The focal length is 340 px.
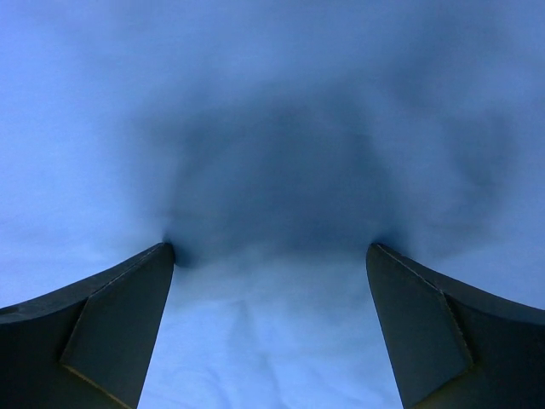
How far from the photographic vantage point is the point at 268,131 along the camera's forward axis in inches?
4.71

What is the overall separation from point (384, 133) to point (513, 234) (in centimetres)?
7.7

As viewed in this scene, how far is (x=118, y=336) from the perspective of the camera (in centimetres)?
9.8

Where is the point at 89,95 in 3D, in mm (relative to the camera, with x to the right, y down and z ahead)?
(-62, -37, 114)

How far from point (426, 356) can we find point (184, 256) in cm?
10.2

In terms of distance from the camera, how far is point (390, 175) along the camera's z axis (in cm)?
12.8

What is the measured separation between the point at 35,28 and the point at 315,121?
3.71 inches

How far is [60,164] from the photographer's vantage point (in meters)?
0.128

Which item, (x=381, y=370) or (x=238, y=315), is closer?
(x=238, y=315)

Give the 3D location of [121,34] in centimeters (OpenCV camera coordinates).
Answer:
(-4.7, -5.3, 10.4)

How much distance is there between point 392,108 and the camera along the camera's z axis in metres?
0.115

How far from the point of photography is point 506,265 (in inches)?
5.91

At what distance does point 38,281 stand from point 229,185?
0.109 meters

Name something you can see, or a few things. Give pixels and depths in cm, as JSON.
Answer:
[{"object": "fabric", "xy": [271, 342], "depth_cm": 18.0}]

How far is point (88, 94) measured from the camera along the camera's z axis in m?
0.114

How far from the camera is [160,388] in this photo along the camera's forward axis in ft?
0.669

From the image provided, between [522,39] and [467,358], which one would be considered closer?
[467,358]

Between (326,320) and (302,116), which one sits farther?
(326,320)
